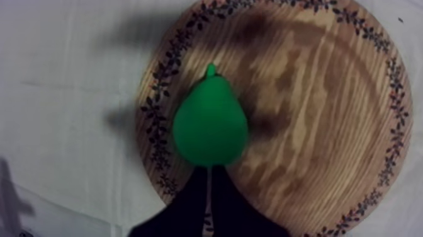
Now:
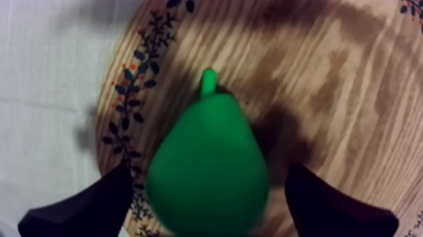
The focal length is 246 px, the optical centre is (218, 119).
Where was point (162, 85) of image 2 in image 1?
[183, 73]
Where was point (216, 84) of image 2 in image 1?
[215, 72]
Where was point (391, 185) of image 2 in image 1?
[347, 147]
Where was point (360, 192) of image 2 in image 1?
[321, 150]
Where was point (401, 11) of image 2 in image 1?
[338, 21]
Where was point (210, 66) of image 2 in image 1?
[212, 62]
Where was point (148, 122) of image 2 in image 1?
[172, 96]
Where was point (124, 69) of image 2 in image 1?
[159, 62]
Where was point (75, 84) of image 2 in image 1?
[123, 74]
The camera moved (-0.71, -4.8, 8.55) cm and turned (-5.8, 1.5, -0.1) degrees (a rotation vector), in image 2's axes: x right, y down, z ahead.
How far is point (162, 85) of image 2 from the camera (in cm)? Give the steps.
Match in image 1: (183, 73)
Lens distortion: small
With the camera's turn undone = (183, 73) rotated by (5.8, -1.5, 0.1) degrees = (176, 46)
Shift in y = 46 − 85 = -39 px
Pixels from centre = 46 − 119 = -73 px
Depth = (focal length × move down − pixels from centre × move ahead) / shift = (246 × (-4.8) − (-73) × 8.55) / (-39) = (-1180.8 − (-624.15)) / (-39) = -556.65 / (-39) = 14.3 cm
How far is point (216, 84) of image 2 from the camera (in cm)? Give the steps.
Match in image 1: (215, 72)
Lens distortion: small
With the camera's turn undone = (215, 72) rotated by (5.8, -1.5, 0.1) degrees = (209, 46)
Shift in y = 46 − 84 = -38 px
Pixels from centre = 46 − 119 = -73 px
Depth = (focal length × move down − pixels from centre × move ahead) / shift = (246 × (-4.8) − (-73) × 8.55) / (-38) = (-1180.8 − (-624.15)) / (-38) = -556.65 / (-38) = 14.6 cm
